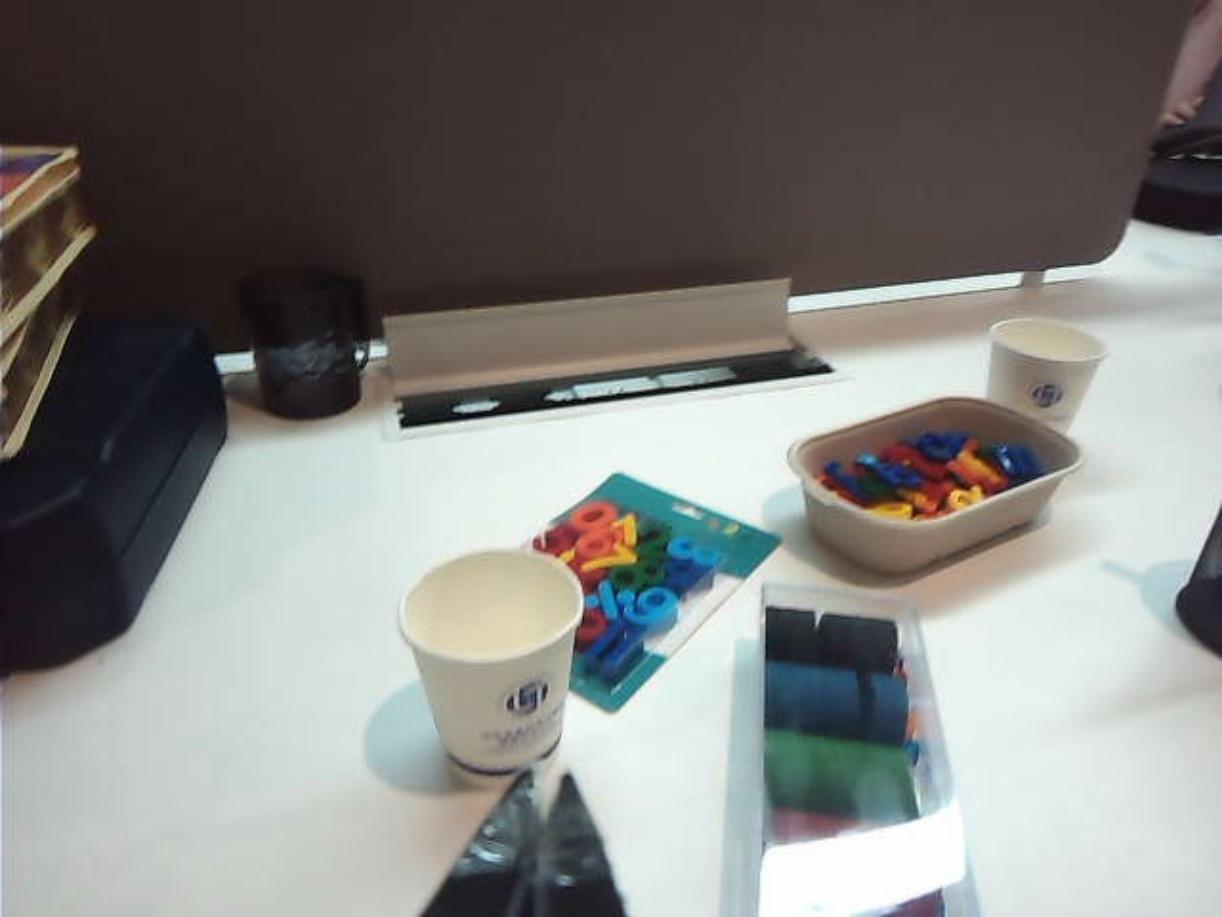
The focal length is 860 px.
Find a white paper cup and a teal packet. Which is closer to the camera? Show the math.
White paper cup: at (489, 619), depth ≈ 39.7 cm
Teal packet: at (659, 558), depth ≈ 50.2 cm
Compare the depths: 39.7 < 50.2
Closer: white paper cup
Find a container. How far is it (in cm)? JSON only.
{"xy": [888, 545], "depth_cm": 48.8}
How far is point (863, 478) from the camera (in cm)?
55.0
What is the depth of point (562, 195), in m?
0.730
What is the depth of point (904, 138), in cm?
80.0
